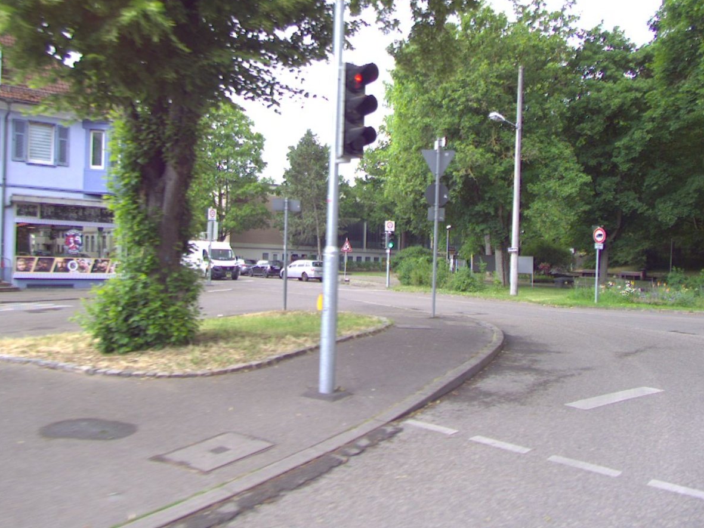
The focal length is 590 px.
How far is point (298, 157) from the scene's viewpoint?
55448 millimetres

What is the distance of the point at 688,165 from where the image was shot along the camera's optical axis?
34.5 meters

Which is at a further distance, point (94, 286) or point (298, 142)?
point (298, 142)

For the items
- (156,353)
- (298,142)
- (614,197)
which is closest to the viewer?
(156,353)

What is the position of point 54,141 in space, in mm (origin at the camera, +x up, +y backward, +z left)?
(4889, -23608, 12258)

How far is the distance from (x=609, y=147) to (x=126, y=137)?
31356 millimetres

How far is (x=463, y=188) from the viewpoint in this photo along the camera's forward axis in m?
34.7

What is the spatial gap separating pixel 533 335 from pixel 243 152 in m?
52.4

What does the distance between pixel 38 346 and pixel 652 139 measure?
3676 centimetres

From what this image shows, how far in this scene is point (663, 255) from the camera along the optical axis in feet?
215

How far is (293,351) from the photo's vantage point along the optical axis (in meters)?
7.81

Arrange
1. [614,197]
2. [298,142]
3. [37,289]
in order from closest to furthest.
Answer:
[37,289], [614,197], [298,142]

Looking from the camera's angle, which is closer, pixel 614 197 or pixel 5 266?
pixel 5 266

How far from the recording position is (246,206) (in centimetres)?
6172

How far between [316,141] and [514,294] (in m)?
32.8

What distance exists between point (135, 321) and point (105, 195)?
1749 mm

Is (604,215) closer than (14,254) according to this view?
No

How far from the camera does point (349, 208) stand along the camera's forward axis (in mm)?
67836

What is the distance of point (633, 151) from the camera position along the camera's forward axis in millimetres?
31577

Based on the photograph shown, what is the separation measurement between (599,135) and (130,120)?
36328 mm

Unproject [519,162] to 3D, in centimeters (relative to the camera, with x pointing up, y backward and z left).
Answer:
(469, -2913, -804)

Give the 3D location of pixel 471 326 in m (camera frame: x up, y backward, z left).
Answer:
(-1.19, -11.95, -2.35)

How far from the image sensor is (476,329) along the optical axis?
11.4m
